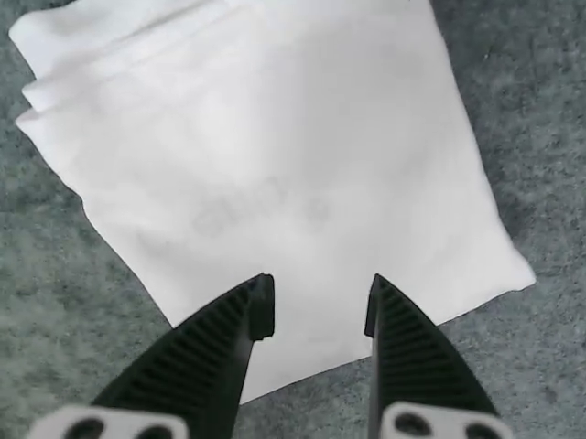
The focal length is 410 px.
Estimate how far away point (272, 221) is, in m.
0.174
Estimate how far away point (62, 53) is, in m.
0.156
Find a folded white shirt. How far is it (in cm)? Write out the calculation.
Pixel: (276, 155)
Opposite edges: (93, 225), (456, 85)
Span in the image = √((456 - 93)² + (225 - 85)²) = 389 px
True span ≈ 15.5 cm
Distance from the camera = focal length · true span / span in the image = 410 · 15.5 / 389 = 16.3 cm
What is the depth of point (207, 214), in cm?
17.4
